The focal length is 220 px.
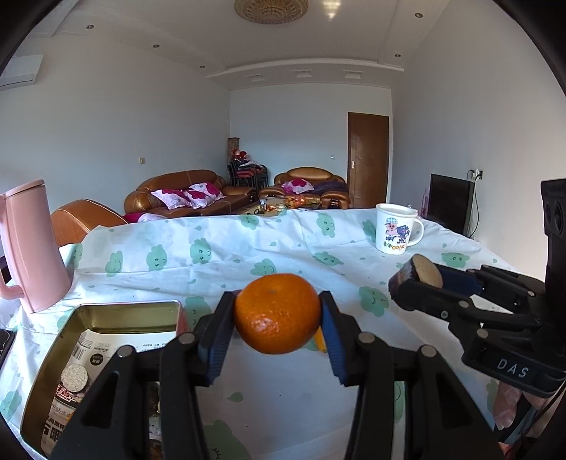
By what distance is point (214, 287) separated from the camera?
31.2 centimetres

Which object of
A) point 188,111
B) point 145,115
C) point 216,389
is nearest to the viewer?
point 216,389

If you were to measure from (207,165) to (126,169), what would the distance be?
73.36 inches

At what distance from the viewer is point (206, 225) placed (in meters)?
0.436

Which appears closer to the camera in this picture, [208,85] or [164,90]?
[164,90]

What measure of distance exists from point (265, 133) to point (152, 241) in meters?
4.507

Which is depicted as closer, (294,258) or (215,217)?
(294,258)

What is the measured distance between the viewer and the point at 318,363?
0.187 meters

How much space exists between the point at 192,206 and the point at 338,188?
96.95 inches

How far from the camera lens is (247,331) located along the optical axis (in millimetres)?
95

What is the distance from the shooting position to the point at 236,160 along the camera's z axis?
415.0 cm

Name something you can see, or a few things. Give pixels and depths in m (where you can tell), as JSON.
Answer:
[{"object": "mandarin", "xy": [277, 313], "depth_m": 0.095}, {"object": "table", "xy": [283, 386], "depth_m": 0.162}, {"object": "open tin box", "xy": [52, 354]}]

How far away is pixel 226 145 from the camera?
14.416ft

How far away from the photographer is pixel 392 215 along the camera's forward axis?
1.306 ft

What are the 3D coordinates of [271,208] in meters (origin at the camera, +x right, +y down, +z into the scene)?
(-0.059, -0.353, 2.232)

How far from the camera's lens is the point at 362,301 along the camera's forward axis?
0.272 meters

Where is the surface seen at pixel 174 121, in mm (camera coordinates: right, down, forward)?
(-1634, -1933, 2784)

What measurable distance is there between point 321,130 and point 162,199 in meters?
3.329
